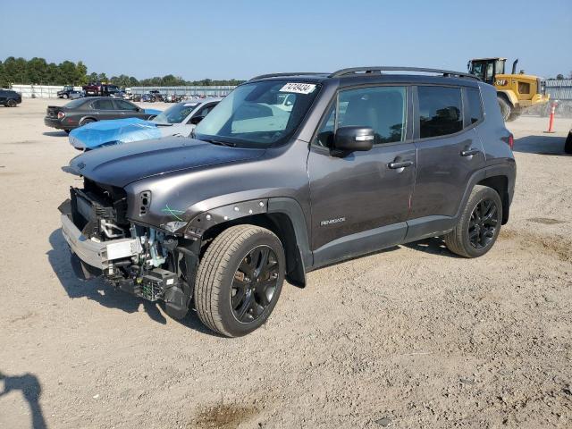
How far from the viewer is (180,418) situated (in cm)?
290

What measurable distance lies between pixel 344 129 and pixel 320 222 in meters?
0.75

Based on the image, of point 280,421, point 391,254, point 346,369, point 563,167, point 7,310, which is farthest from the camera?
point 563,167

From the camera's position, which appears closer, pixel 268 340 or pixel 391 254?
pixel 268 340

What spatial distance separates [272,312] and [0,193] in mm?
6649

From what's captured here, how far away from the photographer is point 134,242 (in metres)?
3.43

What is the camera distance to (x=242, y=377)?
3312 mm

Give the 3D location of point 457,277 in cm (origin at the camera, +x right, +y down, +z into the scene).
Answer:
(171, 63, 507)

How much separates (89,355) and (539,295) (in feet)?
12.7

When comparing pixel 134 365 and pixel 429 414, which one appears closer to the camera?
pixel 429 414

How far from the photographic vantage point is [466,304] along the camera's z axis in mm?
4441

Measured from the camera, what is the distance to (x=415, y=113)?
4711 millimetres

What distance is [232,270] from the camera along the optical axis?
348 centimetres

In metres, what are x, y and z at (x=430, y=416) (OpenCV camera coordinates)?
(0.83, 1.16, 2.90)

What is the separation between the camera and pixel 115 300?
445cm

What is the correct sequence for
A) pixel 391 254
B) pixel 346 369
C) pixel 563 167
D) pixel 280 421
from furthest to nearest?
pixel 563 167, pixel 391 254, pixel 346 369, pixel 280 421

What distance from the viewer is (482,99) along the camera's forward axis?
18.0ft

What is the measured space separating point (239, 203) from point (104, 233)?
3.25 feet

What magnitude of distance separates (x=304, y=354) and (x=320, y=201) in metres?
1.17

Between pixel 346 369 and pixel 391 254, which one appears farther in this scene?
pixel 391 254

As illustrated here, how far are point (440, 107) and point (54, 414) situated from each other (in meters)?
4.16

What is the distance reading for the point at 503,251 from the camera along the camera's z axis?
5910 millimetres

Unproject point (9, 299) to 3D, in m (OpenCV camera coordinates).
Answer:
(-2.44, 0.75, 4.46)
